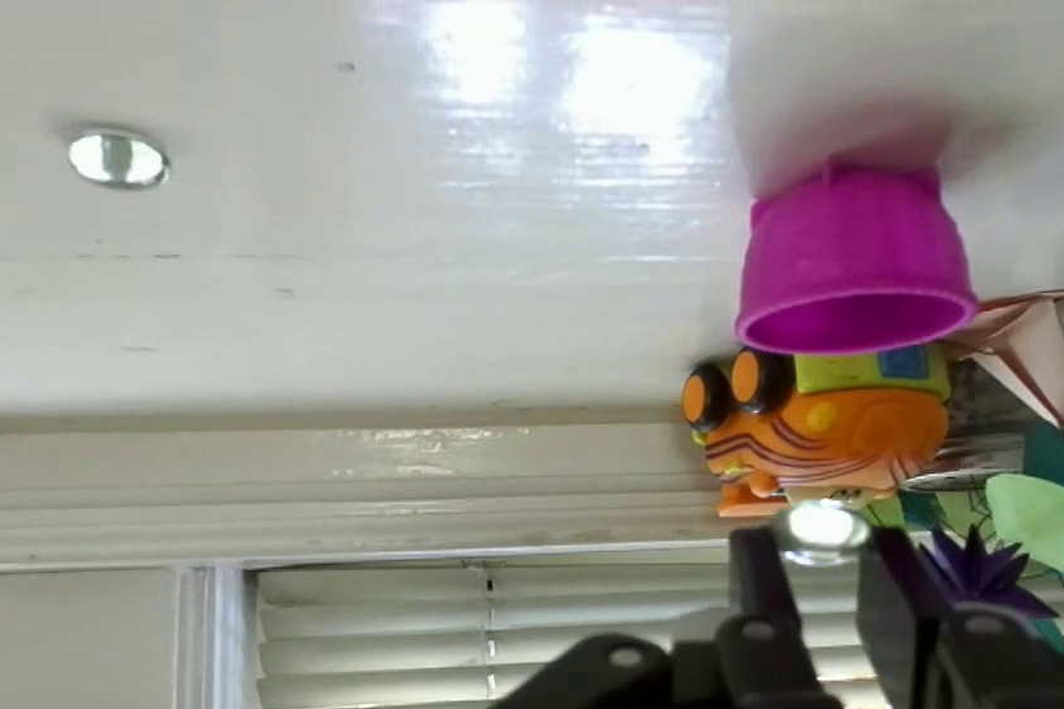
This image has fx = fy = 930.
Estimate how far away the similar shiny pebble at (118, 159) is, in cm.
20.3
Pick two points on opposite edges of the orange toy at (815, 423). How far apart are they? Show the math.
Real span ≈ 11.6 cm
Endpoints: (693, 441), (947, 405)
Span in the image = √((947 - 693)² + (441 - 405)²) = 257 px
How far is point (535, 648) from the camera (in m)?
0.537
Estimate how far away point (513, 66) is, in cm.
17.3
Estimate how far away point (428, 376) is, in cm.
40.6
